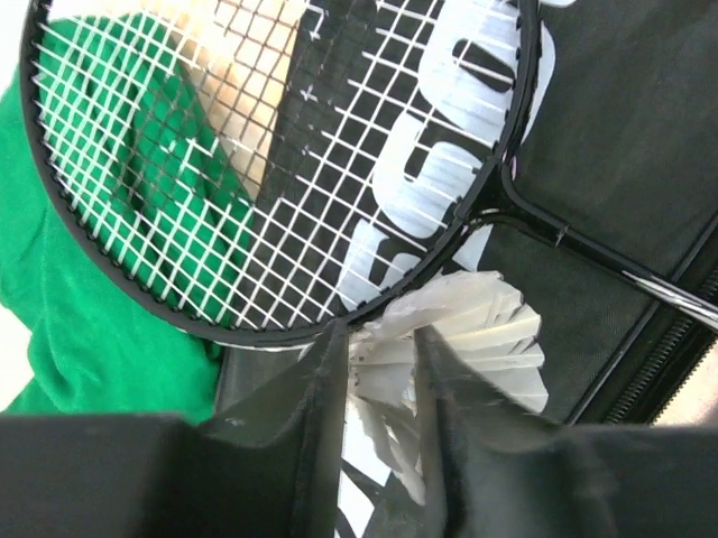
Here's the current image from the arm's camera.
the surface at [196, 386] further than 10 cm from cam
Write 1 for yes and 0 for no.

1

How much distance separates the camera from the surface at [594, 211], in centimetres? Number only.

14.9

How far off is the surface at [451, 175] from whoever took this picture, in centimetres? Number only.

16.4

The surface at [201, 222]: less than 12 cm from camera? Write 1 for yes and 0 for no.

0

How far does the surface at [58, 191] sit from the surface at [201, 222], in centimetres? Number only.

8.1

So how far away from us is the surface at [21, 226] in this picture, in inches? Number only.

11.8

